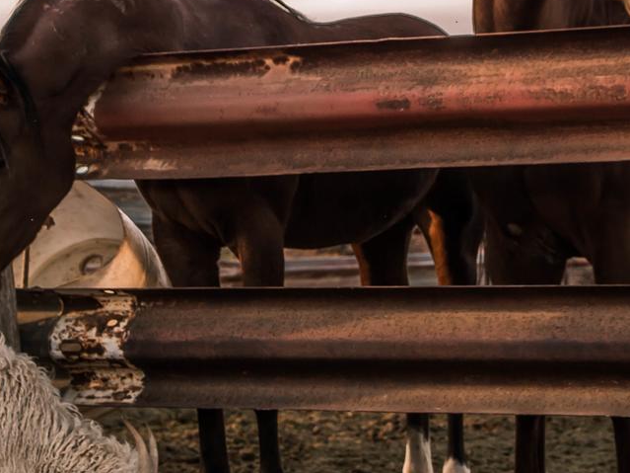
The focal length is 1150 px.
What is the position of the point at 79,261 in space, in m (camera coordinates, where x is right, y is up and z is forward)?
(-1.30, -0.14, 6.33)

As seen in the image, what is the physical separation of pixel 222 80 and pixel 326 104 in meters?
0.38

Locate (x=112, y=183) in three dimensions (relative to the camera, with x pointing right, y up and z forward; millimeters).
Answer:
(-2019, 533, 11442)

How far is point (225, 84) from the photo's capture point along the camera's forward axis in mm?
3783

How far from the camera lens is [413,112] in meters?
3.60

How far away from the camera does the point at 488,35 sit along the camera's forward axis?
11.8 feet

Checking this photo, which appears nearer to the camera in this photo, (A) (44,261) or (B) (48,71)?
(B) (48,71)

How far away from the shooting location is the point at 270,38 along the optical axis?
4.70 metres

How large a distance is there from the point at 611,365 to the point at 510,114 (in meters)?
0.83

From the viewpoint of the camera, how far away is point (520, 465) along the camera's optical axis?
15.1 feet

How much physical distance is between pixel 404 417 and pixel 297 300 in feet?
11.9

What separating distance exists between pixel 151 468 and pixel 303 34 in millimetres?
1995

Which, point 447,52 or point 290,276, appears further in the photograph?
point 290,276

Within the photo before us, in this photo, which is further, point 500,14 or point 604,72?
point 500,14

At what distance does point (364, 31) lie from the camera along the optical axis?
5661mm

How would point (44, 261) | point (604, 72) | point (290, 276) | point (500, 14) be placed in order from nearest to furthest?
point (604, 72) < point (500, 14) < point (44, 261) < point (290, 276)

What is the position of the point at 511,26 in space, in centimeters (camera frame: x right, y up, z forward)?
(77, 82, 449)

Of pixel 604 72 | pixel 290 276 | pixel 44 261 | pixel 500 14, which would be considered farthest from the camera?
pixel 290 276

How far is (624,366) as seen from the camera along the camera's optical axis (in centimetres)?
352

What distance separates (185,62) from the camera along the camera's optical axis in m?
3.86

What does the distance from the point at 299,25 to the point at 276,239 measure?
1.04 m

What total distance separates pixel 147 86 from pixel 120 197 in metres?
7.34

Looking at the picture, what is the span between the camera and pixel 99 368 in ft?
13.3
